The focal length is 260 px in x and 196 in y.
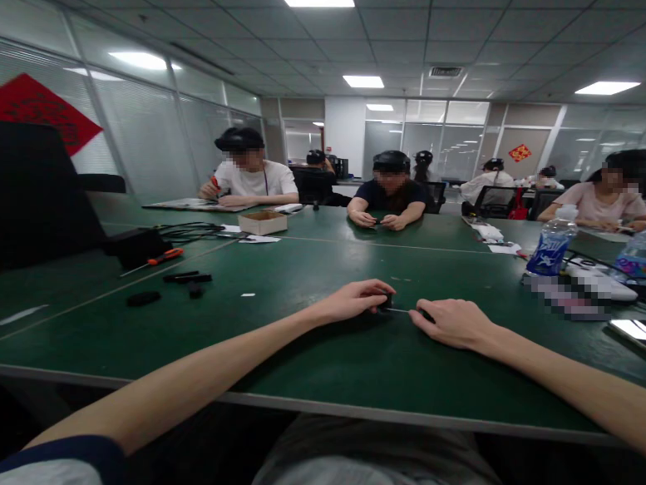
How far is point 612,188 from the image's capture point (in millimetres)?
985

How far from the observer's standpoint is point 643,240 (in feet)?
1.441

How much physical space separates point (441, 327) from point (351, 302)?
13.5cm

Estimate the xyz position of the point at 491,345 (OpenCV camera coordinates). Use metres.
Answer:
(0.210, 0.171, 0.285)

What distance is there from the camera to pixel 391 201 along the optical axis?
4.353ft

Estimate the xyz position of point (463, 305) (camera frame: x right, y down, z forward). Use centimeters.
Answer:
(20.6, 12.4, 34.5)

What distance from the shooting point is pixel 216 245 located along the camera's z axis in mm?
818

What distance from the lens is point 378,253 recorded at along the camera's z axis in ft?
2.468

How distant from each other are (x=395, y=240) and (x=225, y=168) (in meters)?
1.219

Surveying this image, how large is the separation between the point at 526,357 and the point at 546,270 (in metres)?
0.385

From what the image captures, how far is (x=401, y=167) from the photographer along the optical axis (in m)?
1.189

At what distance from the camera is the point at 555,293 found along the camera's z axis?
462 millimetres

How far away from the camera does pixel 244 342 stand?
12.70 inches

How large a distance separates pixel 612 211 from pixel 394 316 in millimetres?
1650

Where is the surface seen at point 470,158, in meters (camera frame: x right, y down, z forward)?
(3.003, -2.293, 4.713)

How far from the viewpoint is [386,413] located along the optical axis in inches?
10.40

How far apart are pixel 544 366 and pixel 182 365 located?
384 mm
